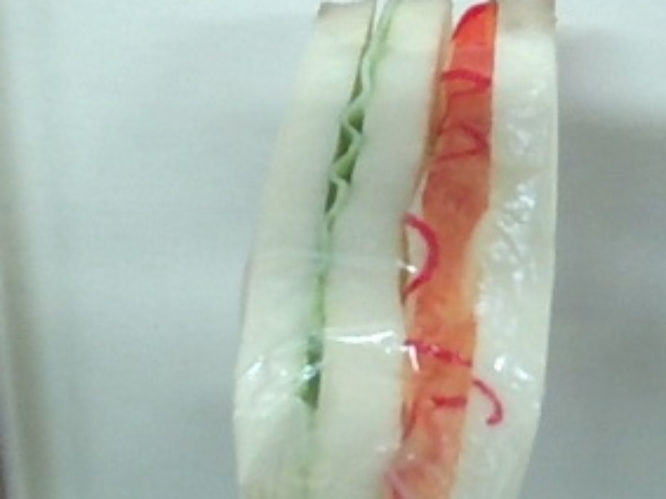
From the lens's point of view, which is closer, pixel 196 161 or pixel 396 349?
pixel 396 349

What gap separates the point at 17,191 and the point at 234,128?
0.062m

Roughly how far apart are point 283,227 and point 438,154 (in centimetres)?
2.7

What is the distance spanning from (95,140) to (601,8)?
0.443 feet

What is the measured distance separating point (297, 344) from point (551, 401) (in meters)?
0.145

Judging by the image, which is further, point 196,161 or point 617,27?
point 196,161

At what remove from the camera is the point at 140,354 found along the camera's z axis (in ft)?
0.879

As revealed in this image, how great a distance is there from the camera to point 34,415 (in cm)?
27.8

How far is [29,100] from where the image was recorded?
0.816 feet

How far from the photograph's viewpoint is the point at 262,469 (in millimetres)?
123

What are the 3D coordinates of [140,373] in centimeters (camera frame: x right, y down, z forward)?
(-5.4, 3.6, 27.0)

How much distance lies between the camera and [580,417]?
253 millimetres

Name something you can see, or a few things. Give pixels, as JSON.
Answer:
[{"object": "clear-wrapped sandwich", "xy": [403, 321]}]

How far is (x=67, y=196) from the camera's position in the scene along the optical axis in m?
0.256

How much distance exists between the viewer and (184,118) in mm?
245

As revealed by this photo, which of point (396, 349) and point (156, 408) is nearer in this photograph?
point (396, 349)

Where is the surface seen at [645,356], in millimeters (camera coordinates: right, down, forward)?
(87, 30, 244)

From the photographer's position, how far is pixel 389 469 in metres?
0.118
